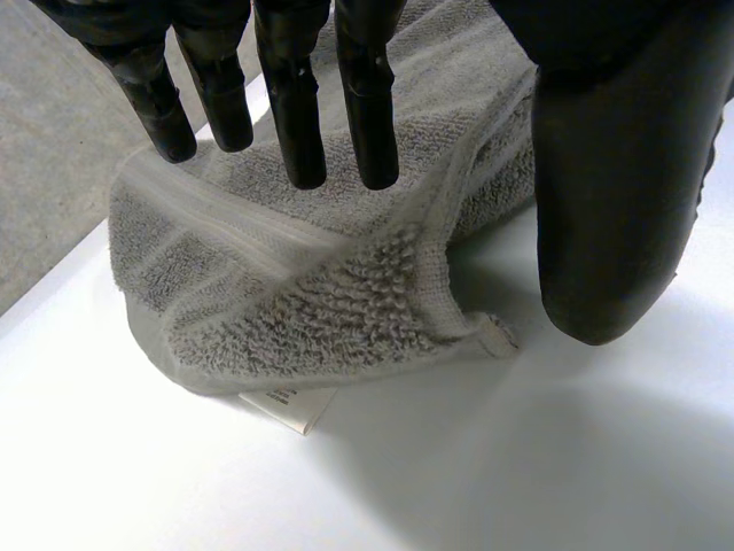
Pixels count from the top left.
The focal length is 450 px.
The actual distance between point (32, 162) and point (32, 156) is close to 0.3 inches.
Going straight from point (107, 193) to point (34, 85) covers 5.8 inches.
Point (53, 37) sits 22.0 inches from the camera.
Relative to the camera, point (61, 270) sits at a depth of 22.1 inches.
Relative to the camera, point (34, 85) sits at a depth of 21.9 inches.
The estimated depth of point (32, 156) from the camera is 22.3 inches.
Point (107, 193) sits 24.6 inches from the camera.
